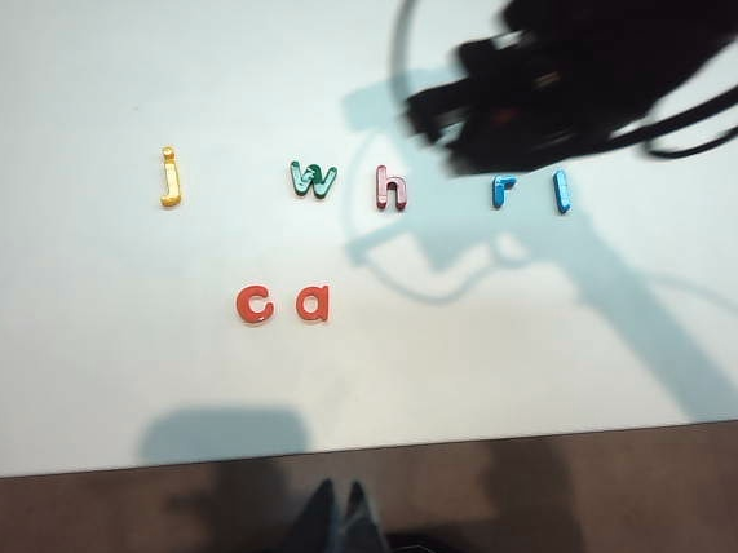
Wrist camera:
Now find how far the spot at pixel (x=261, y=482) is from the spot at pixel (x=428, y=84). Measure in mm. Answer: 761 mm.
Say the depth of the spot at pixel (x=401, y=425). Measure in mm. Answer: 372 mm.
What depth does the camera see the spot at pixel (x=615, y=545) at, in mm? Answer: 1013 mm.
Okay, the spot at pixel (x=5, y=246) versus the spot at pixel (x=661, y=477): which one's closer to the camera? Answer: The spot at pixel (x=5, y=246).
What is the distance between the spot at pixel (x=661, y=477) and the spot at pixel (x=217, y=185), measured point to point, in mm? Answer: 1003 mm.
Which has the lower depth value, the spot at pixel (x=261, y=482) or the spot at pixel (x=428, y=84)? Answer: The spot at pixel (x=428, y=84).
depth of the spot at pixel (x=217, y=185)
Measure in mm. Answer: 411 mm.
Let me check the distance from the spot at pixel (x=401, y=425) to the spot at pixel (x=615, y=545). Measure in mm. Answer: 847 mm.
